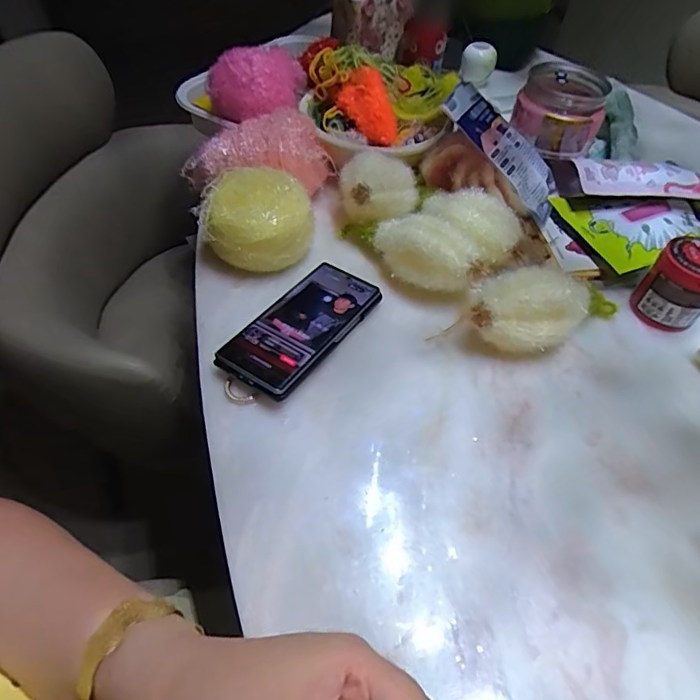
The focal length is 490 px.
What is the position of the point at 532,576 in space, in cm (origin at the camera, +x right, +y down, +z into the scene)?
(12.9, 16.0, 34.7)

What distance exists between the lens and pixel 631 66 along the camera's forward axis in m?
1.636

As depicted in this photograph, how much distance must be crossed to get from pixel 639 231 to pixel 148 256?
0.842 m

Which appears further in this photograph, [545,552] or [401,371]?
[401,371]

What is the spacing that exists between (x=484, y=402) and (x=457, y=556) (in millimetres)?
139

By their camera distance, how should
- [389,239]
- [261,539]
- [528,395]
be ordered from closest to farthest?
[261,539] < [528,395] < [389,239]

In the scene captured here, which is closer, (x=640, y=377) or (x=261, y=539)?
(x=261, y=539)

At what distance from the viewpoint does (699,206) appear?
22.03 inches

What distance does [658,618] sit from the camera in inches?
13.09

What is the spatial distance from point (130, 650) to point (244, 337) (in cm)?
26.6

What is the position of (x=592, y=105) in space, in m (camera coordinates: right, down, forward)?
(0.290, -0.292, 0.585)

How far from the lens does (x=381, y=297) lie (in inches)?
19.69

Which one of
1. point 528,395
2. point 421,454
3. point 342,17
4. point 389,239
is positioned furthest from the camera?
point 342,17

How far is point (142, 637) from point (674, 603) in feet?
1.122

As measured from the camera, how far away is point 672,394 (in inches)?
17.68

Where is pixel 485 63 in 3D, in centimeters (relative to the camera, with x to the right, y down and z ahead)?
(22.9, -48.3, 82.7)

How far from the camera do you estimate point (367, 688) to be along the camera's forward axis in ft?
0.640

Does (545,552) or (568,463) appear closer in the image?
(545,552)

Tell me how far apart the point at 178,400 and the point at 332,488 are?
466mm

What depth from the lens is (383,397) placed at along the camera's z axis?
435 millimetres

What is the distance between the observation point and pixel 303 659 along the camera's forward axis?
0.202 m

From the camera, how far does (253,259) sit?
506 mm

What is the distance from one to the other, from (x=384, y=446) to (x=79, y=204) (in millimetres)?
755
